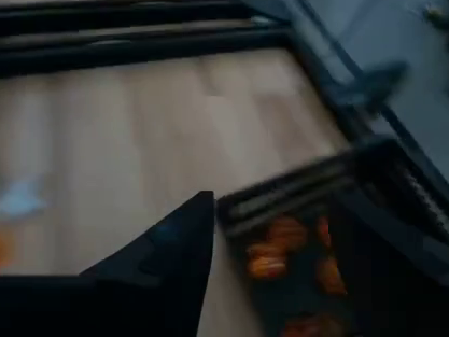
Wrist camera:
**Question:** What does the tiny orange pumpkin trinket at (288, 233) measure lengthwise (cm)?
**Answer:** 2.8

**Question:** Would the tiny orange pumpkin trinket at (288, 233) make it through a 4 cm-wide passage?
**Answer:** yes

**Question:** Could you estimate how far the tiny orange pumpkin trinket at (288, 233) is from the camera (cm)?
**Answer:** 24.0

